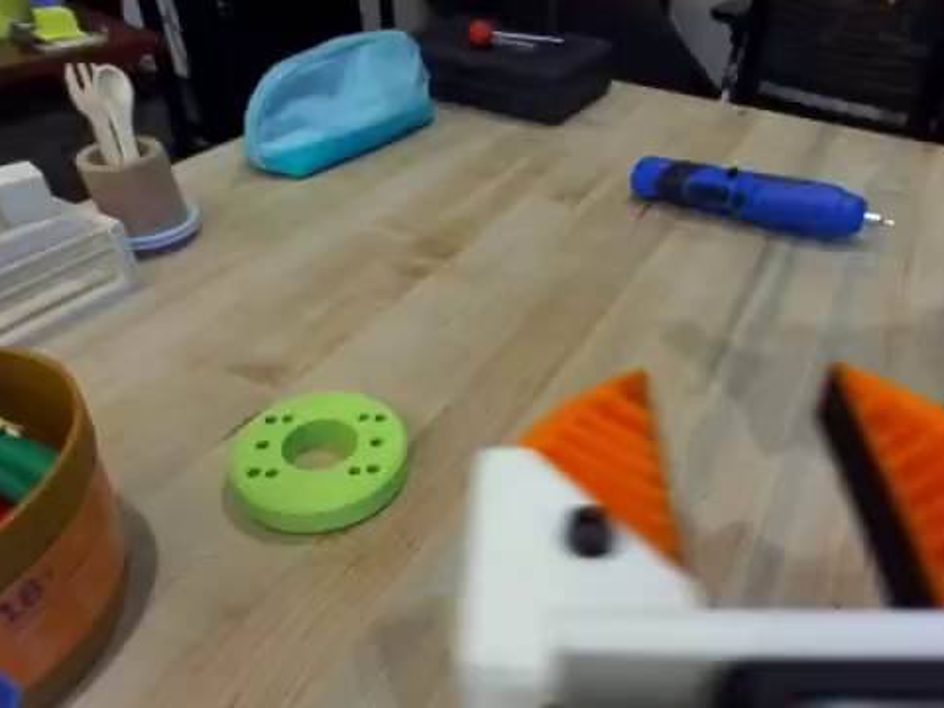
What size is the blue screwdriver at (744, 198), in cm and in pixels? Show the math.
Real size ~ 23.6 cm
Opposite edges: (629, 179), (889, 222)
Size in the image = sqrt((889 - 629)**2 + (222 - 179)**2) = 264 px
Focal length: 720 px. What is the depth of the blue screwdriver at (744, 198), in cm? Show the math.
Depth = focal length * real size / size in the image = 720 * 23.6 / 264 = 64.4 cm
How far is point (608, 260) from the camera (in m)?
0.577
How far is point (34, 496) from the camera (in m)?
0.233
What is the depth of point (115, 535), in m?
0.292
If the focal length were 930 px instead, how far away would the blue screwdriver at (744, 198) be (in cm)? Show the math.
Depth = focal length * real size / size in the image = 930 * 23.6 / 264 = 83.1 cm
